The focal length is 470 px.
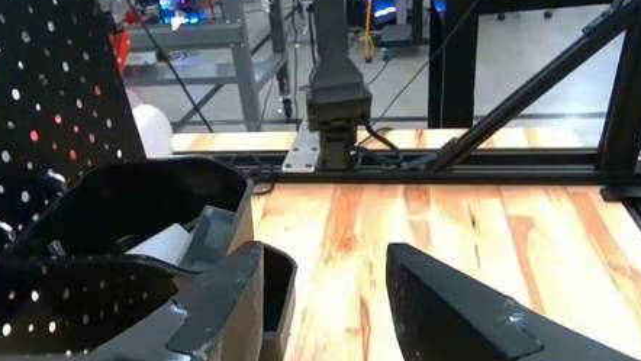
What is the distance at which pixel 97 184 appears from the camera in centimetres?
33.2

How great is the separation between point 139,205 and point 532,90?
0.500 meters

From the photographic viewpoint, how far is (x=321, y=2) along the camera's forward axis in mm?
584

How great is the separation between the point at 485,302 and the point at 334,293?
45.4 cm

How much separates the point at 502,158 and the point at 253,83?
186.1cm

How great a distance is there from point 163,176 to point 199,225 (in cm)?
7.3

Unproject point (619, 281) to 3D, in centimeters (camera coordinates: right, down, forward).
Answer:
(30.9, 10.6, 50.5)

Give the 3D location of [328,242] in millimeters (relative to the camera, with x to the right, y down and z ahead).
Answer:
(9, 79, 599)

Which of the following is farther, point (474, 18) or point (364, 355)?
point (474, 18)

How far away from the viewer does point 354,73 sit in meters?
0.632

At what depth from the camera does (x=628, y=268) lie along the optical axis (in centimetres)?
52.2

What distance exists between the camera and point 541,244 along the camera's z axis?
57.0 cm

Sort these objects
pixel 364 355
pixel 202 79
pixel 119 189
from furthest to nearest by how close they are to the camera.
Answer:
pixel 202 79 > pixel 364 355 > pixel 119 189

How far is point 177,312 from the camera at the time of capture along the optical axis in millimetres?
69

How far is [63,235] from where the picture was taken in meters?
0.287

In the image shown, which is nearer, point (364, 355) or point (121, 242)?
point (121, 242)

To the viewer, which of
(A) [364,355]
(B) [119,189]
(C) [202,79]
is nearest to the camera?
(B) [119,189]

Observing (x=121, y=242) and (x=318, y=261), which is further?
(x=318, y=261)

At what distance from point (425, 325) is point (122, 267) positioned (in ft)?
0.590

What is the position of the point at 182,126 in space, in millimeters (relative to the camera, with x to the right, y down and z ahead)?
(-939, -361, 3118)

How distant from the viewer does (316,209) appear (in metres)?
0.666

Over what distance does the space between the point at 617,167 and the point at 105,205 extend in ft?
2.092

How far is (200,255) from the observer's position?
282 mm
